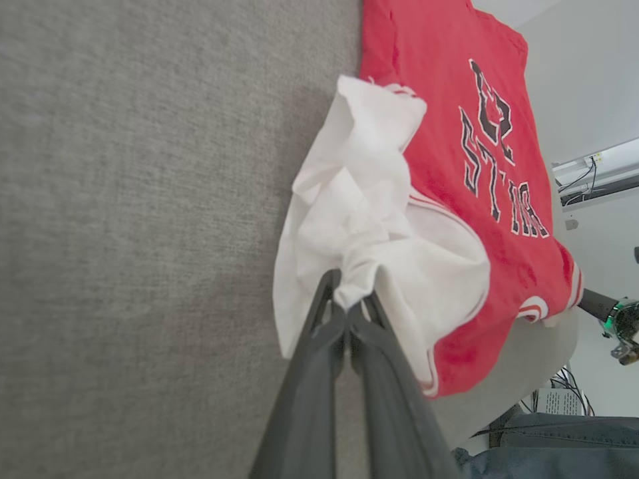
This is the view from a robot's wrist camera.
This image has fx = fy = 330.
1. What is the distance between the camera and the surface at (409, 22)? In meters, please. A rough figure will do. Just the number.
0.20
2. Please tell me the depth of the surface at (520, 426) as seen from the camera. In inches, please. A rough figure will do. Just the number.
29
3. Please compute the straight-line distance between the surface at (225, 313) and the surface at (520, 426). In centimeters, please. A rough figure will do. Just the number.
91
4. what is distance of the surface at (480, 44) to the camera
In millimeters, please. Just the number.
276
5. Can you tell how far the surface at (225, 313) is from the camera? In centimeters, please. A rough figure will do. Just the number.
11
